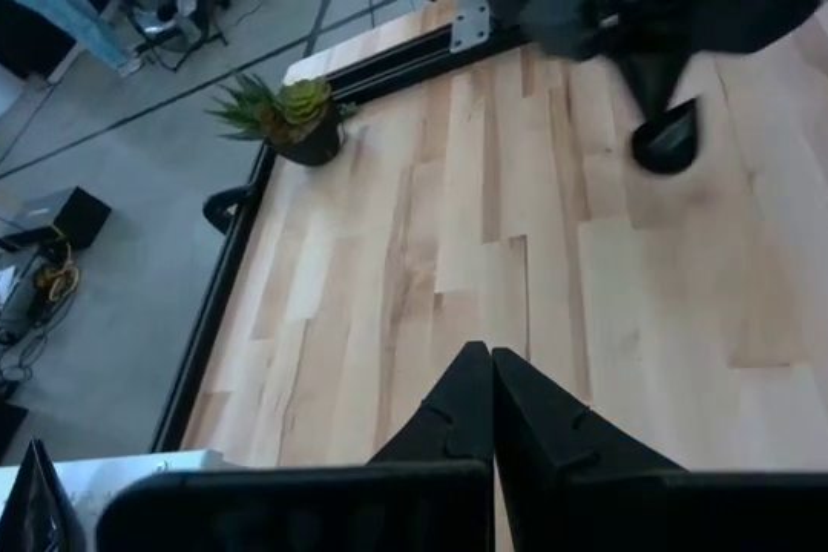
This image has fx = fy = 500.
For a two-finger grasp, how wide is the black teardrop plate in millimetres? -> approx. 44 millimetres
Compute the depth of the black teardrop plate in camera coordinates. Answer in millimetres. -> approx. 349 millimetres
